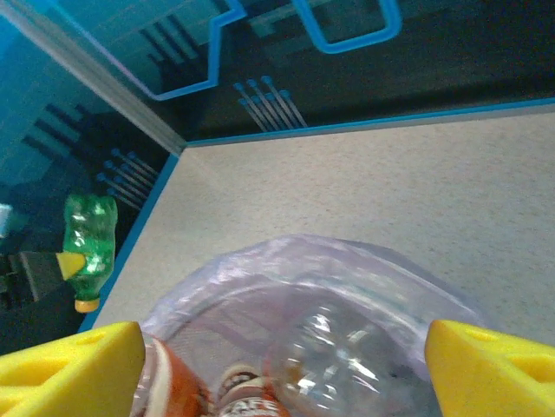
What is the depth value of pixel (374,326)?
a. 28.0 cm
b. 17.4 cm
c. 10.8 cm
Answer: b
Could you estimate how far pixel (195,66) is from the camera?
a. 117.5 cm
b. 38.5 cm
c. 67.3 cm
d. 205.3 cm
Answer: c
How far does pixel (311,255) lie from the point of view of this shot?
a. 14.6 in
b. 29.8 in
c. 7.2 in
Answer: c
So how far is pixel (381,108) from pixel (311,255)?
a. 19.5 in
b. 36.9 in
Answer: a
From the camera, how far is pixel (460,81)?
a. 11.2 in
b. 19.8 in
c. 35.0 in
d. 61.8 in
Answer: b
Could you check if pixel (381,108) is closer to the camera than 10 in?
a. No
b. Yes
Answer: a
